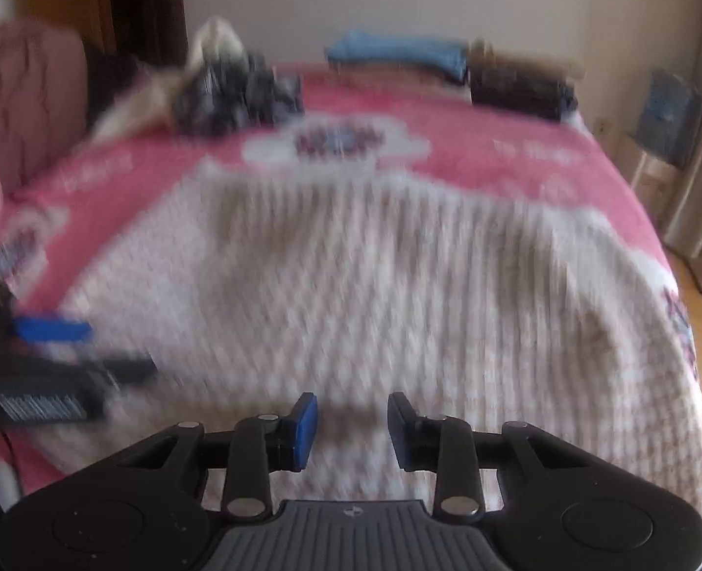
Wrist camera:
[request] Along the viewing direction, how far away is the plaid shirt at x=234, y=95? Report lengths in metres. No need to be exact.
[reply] 0.48
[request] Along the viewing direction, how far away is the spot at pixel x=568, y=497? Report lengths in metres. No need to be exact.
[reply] 0.05
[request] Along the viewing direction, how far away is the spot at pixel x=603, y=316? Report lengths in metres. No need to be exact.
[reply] 0.20
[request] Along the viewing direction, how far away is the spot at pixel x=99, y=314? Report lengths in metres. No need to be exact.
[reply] 0.20
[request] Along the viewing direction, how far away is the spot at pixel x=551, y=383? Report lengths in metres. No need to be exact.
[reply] 0.18
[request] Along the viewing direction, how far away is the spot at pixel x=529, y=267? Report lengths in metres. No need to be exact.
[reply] 0.23
